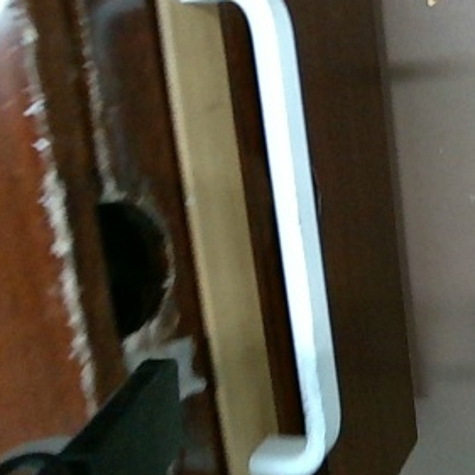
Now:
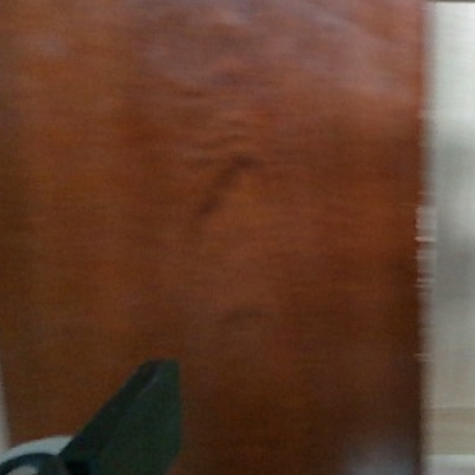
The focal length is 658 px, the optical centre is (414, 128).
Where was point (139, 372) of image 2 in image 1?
on the gripper
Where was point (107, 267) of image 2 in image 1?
out of view
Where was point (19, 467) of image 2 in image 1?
on the gripper
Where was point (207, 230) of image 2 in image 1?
out of view
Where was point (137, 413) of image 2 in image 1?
on the gripper
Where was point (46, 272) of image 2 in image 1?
out of view
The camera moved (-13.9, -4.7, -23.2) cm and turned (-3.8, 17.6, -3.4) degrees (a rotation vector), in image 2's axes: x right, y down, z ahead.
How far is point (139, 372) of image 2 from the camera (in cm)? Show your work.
Match in image 1: it moves with the camera, so can't triangulate
Estimated depth ≈ 14.3 cm
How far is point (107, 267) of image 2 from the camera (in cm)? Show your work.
Match in image 1: out of view, so can't triangulate
Estimated depth ≈ 37.0 cm
